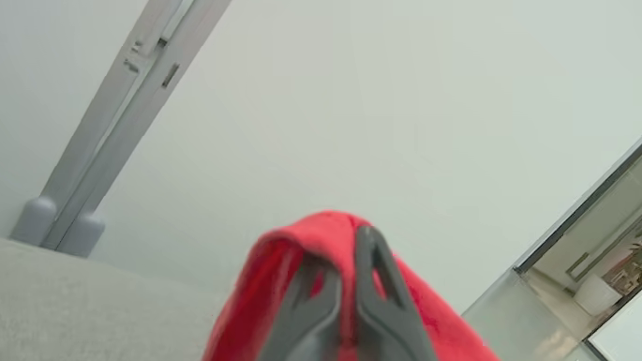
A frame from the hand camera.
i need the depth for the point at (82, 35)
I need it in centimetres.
56.7 centimetres.
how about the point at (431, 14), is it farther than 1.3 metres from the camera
No.
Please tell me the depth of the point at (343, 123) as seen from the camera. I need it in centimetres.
77.0 centimetres.
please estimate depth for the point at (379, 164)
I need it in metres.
0.843 metres.
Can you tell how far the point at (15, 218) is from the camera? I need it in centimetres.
64.2 centimetres.
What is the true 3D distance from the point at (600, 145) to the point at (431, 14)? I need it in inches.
24.4 inches.
